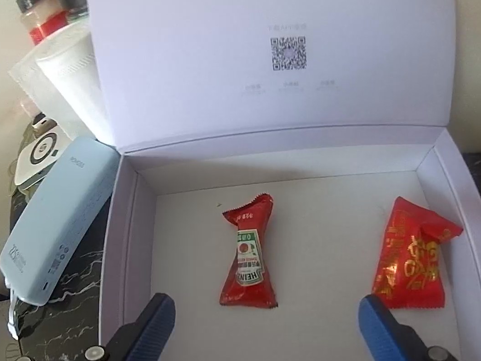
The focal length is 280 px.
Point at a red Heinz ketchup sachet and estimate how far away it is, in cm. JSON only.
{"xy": [248, 285], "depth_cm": 16.7}
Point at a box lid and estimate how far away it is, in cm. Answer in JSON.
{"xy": [222, 28], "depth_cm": 12.2}
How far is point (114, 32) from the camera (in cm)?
11.5
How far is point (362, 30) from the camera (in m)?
0.12
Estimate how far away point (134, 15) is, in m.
0.11
